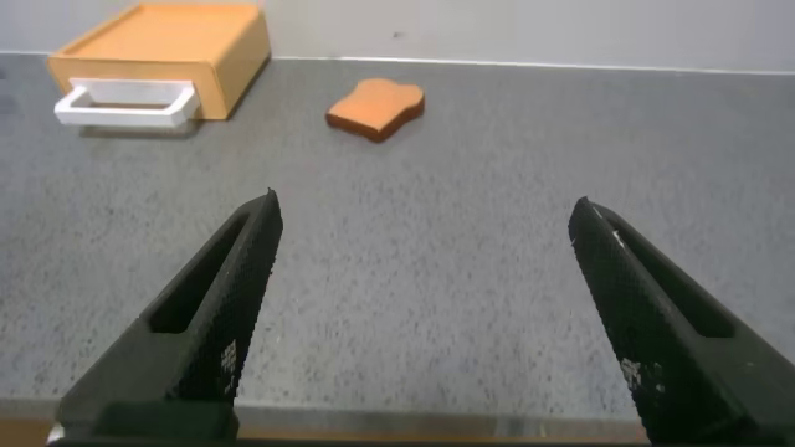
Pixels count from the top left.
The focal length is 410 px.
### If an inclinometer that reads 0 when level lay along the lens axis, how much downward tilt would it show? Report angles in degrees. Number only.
44

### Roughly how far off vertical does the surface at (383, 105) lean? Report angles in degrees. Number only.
88

